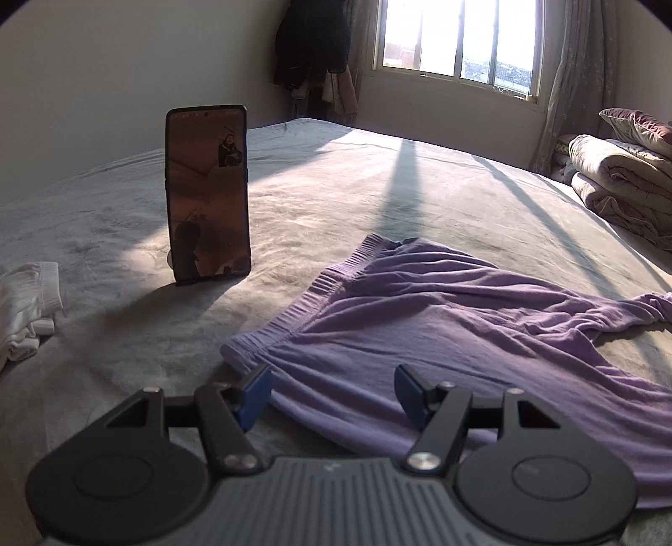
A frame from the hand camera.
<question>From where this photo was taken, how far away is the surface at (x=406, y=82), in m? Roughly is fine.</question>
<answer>about 2.1 m</answer>
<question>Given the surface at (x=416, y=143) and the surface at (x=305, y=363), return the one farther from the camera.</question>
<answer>the surface at (x=416, y=143)</answer>
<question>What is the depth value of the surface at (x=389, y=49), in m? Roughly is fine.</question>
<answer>about 2.1 m</answer>
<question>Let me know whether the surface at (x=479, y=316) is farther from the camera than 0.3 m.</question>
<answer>nope</answer>
